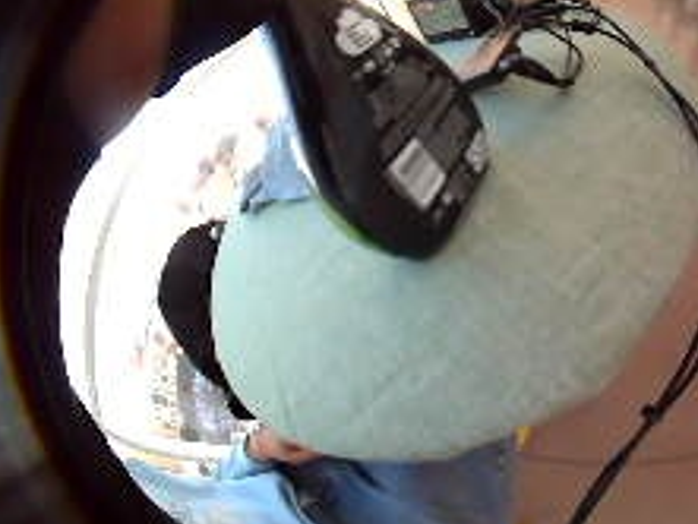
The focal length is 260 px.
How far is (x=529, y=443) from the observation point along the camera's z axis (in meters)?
0.08

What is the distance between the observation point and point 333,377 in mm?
182

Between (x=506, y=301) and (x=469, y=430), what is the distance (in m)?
0.07

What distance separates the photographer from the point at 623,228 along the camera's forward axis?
0.08 meters

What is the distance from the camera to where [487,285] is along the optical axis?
0.13 meters

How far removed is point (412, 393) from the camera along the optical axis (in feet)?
0.45

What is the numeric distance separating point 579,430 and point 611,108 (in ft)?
0.73

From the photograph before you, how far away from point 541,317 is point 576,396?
0.150 feet

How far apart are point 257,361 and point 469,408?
216 mm

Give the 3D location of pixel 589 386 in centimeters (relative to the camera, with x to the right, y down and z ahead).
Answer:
(10.1, 6.5, 7.4)

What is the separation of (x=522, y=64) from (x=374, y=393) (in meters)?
0.26

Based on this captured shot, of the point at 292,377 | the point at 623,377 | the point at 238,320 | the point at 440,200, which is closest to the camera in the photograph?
the point at 623,377

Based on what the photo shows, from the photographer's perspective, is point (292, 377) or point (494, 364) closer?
point (494, 364)

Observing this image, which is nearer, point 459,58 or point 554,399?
point 554,399

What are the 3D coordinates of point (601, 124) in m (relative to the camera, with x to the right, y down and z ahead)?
(0.171, -0.096, 0.100)

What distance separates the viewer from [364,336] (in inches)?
6.97

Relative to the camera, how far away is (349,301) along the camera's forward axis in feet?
0.66

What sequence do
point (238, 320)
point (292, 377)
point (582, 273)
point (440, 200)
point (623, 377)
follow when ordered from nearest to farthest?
point (623, 377), point (582, 273), point (440, 200), point (292, 377), point (238, 320)

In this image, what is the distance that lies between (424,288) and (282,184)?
27.3 cm

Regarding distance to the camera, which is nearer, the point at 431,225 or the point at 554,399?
the point at 554,399

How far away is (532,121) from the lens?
0.14m

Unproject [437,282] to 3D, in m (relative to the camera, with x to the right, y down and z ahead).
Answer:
(0.054, 0.013, 0.154)

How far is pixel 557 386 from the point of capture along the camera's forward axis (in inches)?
3.36
